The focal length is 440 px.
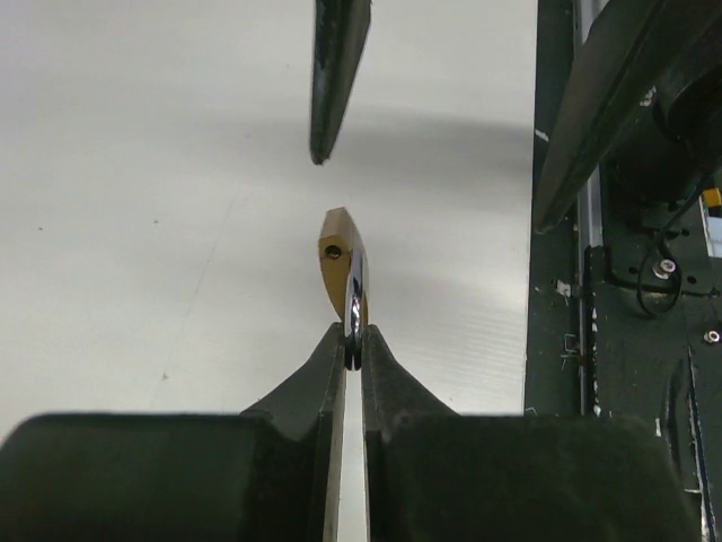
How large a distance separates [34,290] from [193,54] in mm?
271

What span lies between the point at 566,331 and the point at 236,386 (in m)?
0.237

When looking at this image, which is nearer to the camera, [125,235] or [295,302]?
[295,302]

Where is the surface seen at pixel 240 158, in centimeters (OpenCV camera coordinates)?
(-10.5, -10.2, 37.6)

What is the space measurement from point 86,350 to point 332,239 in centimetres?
25.3

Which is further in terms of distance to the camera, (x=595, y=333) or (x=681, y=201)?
(x=681, y=201)

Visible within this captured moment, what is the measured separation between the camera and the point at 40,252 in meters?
0.338

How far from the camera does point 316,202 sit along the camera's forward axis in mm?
353

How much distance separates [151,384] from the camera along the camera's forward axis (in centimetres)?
29.1

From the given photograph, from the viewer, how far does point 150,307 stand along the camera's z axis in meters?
0.316

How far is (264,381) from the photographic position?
29.0 centimetres

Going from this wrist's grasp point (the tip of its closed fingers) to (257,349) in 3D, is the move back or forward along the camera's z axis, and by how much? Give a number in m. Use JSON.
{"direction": "forward", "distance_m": 0.151}

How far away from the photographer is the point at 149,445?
1.27 inches

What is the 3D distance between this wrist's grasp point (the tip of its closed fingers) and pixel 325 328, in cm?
15.9

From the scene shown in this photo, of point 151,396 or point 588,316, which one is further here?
point 588,316

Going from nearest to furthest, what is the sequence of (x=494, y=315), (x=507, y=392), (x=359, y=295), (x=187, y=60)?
(x=359, y=295), (x=507, y=392), (x=494, y=315), (x=187, y=60)

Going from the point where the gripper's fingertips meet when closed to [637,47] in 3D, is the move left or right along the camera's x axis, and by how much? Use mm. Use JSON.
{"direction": "right", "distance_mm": 66}

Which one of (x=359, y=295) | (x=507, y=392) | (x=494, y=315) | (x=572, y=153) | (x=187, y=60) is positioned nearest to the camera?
(x=572, y=153)

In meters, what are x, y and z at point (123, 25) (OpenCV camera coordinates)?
(-0.256, -0.268, 0.461)

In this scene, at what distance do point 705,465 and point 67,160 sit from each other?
52.5 cm

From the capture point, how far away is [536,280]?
33.8 cm

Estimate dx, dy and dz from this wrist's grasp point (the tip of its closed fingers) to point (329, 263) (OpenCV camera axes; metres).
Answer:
(-0.007, -0.023, -0.006)

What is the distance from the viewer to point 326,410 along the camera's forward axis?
0.256 ft

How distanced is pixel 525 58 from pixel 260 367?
38.1 cm

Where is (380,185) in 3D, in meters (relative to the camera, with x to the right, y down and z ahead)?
(0.014, -0.075, 0.360)

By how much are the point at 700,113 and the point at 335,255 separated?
0.248 m

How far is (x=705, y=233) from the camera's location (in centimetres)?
32.7
